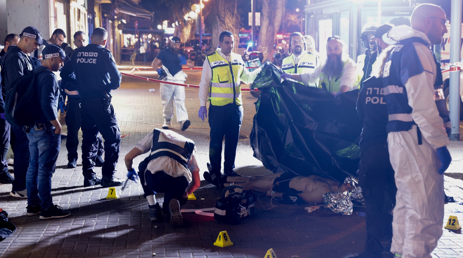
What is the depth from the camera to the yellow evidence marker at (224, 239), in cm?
422.7
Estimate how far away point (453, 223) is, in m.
4.656
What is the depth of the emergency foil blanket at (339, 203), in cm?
516.0
